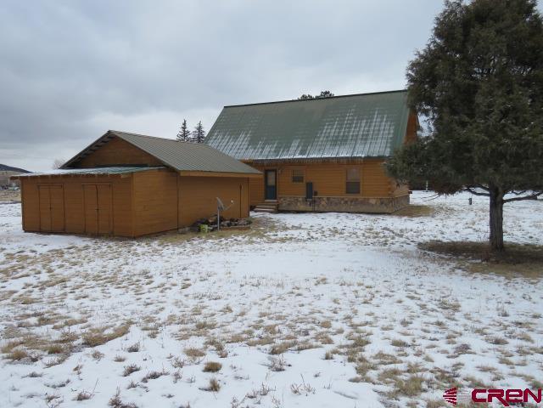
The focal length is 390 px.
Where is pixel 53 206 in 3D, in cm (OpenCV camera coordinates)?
(-893, 12, 1608)

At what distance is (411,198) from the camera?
1255 inches

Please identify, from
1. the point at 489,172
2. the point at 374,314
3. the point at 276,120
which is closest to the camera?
the point at 374,314

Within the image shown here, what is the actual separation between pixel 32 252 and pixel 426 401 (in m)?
12.6

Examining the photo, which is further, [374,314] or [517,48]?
[517,48]

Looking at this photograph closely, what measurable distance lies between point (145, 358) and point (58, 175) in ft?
43.4

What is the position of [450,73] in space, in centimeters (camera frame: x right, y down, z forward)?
(474, -344, 1038)

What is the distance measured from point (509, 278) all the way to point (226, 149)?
20.1 m

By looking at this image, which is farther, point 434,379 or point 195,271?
point 195,271

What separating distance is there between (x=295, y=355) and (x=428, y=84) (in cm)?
933

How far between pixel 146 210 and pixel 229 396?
12036mm

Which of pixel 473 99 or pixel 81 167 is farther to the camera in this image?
pixel 81 167

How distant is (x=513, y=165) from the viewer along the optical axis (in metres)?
9.12

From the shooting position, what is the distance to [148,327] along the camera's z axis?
5.82 meters

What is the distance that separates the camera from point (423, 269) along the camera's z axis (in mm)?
9664

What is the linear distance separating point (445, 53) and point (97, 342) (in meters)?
10.9

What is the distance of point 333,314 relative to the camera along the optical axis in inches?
251

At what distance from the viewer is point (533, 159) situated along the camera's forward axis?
8594 mm

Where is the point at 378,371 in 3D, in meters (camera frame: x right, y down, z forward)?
(1.18, 1.83, 4.31)

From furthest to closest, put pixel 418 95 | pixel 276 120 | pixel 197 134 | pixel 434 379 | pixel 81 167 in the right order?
pixel 197 134 > pixel 276 120 > pixel 81 167 > pixel 418 95 > pixel 434 379

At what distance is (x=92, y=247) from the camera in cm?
1313

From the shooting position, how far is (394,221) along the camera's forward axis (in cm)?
1888

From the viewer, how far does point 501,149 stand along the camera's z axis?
348 inches
